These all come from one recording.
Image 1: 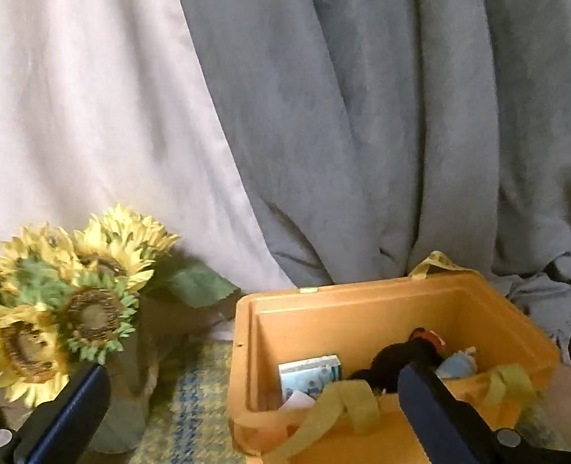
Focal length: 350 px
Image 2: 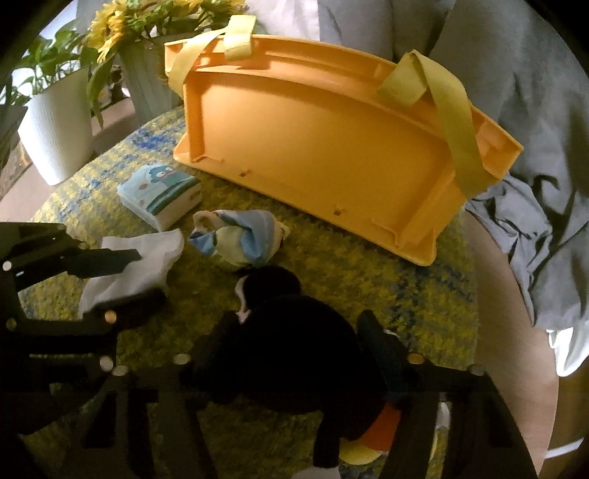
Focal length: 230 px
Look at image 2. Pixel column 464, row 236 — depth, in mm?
Estimated at 231 mm.
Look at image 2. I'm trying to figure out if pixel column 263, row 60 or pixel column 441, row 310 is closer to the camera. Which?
Pixel column 263, row 60 is closer.
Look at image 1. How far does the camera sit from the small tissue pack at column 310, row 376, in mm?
370 mm.
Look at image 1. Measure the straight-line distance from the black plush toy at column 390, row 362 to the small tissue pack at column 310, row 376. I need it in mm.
About 93 mm apart.
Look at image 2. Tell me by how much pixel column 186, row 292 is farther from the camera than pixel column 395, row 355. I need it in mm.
Depth difference is 65 mm.
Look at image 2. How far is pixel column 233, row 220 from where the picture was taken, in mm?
Around 146 mm.
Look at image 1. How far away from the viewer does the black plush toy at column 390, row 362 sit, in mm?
Roughly 337 mm from the viewpoint.
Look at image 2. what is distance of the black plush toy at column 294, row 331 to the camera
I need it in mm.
Around 92 mm.
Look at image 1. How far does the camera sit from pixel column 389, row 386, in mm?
That's 319 mm.
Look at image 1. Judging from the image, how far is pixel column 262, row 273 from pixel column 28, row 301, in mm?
Around 324 mm, point to point.
